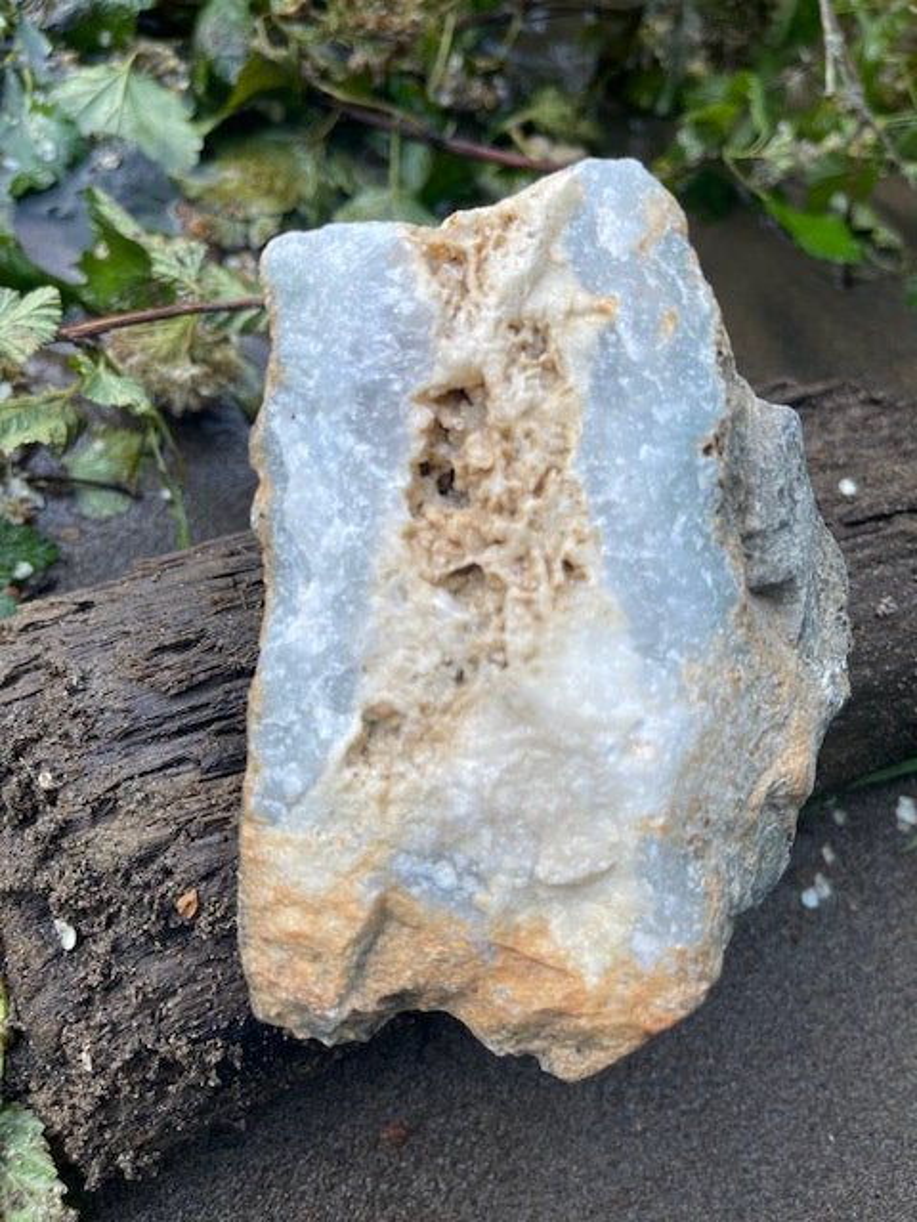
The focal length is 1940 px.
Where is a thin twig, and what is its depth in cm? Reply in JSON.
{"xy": [447, 140], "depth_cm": 44.2}
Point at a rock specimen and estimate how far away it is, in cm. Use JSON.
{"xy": [524, 627], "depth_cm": 28.7}
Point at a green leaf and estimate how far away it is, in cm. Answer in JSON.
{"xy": [130, 113], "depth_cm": 40.9}
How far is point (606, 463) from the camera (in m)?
0.29
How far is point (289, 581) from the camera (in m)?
0.29
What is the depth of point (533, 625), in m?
0.29
